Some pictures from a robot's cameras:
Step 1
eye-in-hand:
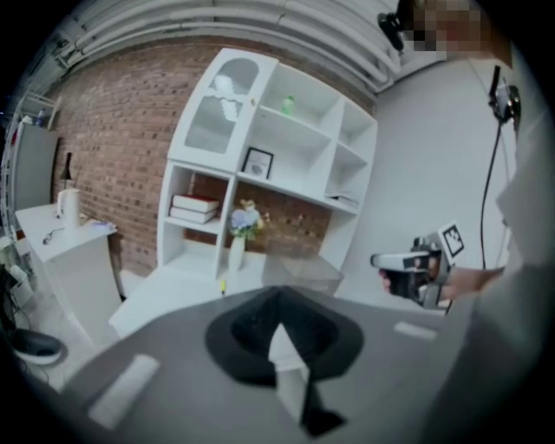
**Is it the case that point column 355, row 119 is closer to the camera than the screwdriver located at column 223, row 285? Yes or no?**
No.

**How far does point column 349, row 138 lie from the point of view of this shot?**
83.2 cm.

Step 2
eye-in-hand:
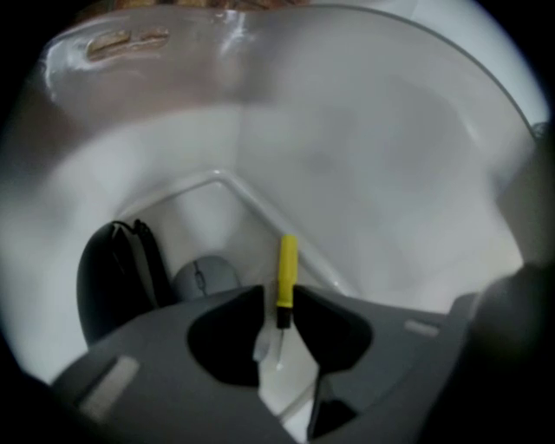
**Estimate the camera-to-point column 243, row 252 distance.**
15.5 cm.

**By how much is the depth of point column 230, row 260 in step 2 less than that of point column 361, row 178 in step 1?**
55.7 cm.

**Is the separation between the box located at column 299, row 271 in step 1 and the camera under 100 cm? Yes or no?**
Yes.

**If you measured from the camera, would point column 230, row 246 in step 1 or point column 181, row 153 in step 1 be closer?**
Point column 181, row 153 in step 1.

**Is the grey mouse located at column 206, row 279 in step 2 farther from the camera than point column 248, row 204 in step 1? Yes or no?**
No.

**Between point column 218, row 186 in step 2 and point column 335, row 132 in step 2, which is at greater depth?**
Point column 218, row 186 in step 2.

